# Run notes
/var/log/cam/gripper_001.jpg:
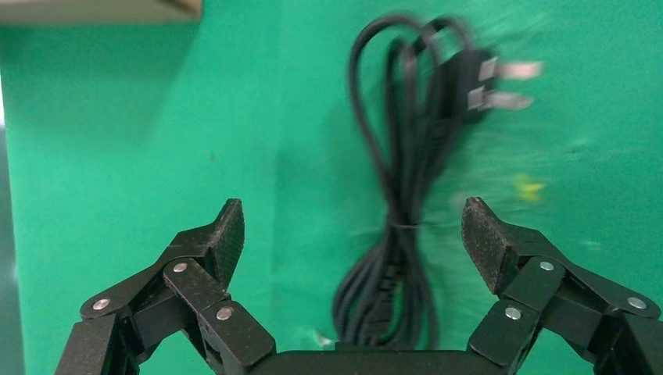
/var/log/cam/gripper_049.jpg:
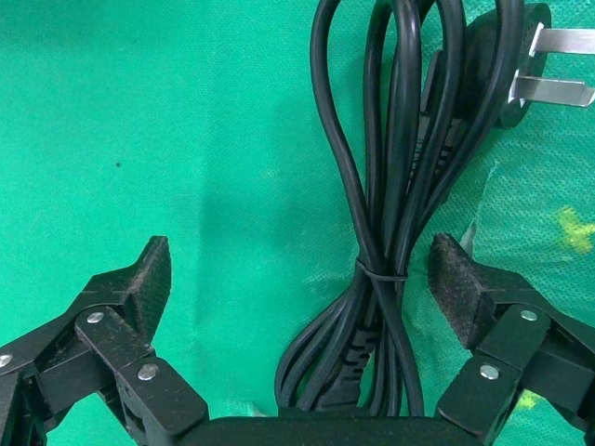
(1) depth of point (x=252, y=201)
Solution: 7.8 inches
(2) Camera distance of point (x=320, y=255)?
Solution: 8.2 inches
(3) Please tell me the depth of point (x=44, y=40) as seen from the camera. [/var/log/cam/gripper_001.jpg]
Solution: 10.1 inches
